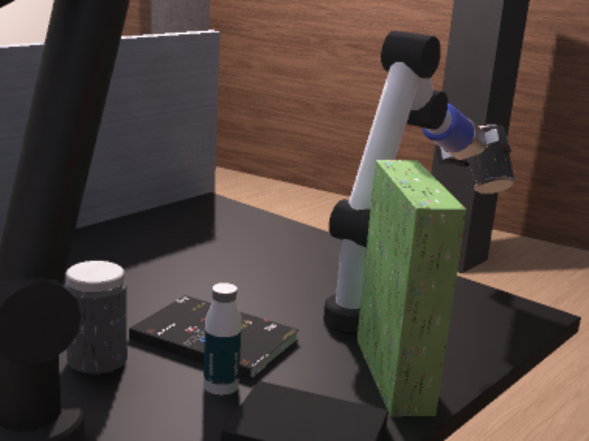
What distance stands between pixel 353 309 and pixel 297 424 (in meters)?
0.308

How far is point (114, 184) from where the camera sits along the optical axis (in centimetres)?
162.3

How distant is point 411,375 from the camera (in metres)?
1.012

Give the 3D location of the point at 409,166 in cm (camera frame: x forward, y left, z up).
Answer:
(110.3, -15.2, 7.1)

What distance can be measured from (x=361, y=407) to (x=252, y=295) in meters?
0.386

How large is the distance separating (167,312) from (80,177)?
42.6 centimetres

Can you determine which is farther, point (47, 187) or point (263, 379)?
point (263, 379)

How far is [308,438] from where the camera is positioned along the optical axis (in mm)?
934

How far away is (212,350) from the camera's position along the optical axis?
103.5 cm

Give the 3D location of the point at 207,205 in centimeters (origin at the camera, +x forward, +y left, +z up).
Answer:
(175.6, 18.4, 3.1)

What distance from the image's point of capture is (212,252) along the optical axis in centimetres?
151.0

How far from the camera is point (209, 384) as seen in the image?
105.4 cm

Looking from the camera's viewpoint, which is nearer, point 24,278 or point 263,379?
point 24,278

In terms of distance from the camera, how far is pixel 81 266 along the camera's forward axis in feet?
3.536

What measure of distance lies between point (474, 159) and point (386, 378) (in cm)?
61.5

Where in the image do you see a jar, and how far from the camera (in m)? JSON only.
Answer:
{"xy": [98, 317], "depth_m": 1.047}

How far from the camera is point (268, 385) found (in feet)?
3.403

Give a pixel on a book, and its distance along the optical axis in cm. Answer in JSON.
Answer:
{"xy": [187, 334], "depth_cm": 116.5}
